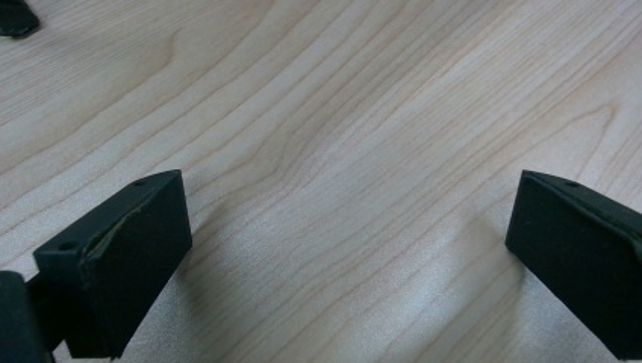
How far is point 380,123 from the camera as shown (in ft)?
0.41

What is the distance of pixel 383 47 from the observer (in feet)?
0.46

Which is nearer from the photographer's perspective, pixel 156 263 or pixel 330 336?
pixel 156 263

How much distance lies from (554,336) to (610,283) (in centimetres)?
4.3

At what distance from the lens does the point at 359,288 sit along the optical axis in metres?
0.10

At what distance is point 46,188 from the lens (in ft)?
0.37

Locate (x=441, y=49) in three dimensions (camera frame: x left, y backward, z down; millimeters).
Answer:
(-52, -140, -57)

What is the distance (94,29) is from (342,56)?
108 mm

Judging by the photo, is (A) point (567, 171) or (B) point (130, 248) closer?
(B) point (130, 248)

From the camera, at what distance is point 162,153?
0.391 feet

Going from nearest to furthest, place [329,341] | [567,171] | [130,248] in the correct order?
1. [130,248]
2. [329,341]
3. [567,171]

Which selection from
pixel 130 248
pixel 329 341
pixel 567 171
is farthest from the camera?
pixel 567 171

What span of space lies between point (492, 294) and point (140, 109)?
141mm

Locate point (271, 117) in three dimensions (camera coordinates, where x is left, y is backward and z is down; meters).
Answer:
(0.019, -0.126, -0.025)

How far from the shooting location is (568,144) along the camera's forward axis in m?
0.12

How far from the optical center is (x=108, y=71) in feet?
0.43

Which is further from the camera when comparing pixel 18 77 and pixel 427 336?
pixel 18 77

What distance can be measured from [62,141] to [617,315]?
0.553ft

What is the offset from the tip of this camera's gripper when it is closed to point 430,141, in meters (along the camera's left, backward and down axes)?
(-0.031, -0.011, -0.017)

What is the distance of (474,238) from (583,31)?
11.5 cm

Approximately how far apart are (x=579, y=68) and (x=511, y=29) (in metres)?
0.03

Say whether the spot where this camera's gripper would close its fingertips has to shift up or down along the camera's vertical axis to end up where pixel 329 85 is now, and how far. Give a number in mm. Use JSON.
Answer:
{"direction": "up", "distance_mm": 41}

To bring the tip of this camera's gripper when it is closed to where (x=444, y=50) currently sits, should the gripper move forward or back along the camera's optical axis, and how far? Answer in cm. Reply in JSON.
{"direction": "forward", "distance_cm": 2.9}

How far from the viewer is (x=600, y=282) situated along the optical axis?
0.219 feet

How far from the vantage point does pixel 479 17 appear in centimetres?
14.8

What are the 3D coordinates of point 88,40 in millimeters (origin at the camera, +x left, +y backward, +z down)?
(99, -138, -60)

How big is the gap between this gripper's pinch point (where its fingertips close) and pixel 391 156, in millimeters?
21
